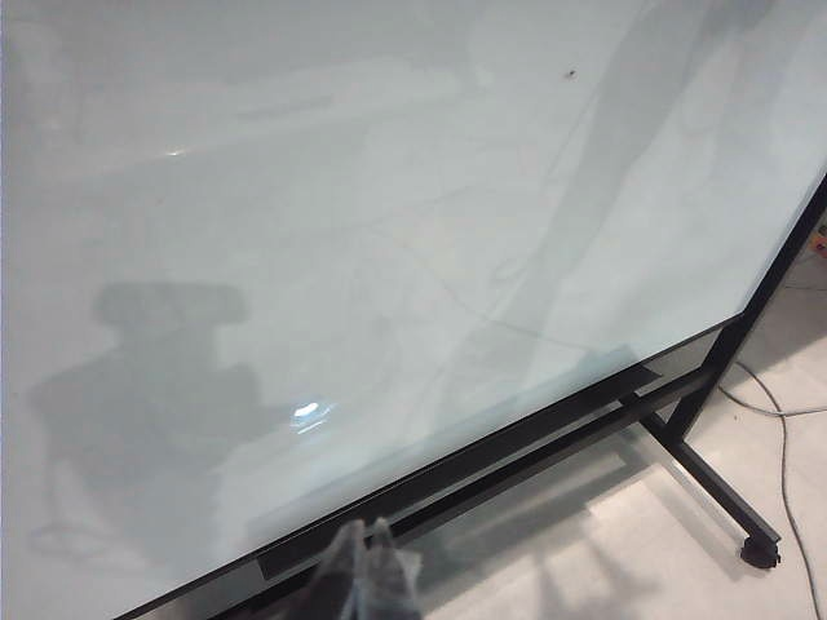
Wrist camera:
Operator: How much more forward travel do the fingers need to be level with the whiteboard near [323, 238]? Reply in plain English.
Robot: The remaining forward travel before the fingers are even with the whiteboard near [323, 238] is 315 mm.
Operator: Give me the side offset to the whiteboard near [323, 238], measured from the fingertips. Reply in plain English.
Robot: I need to move sideways to line up with the whiteboard near [323, 238], and the move is 64 mm left.
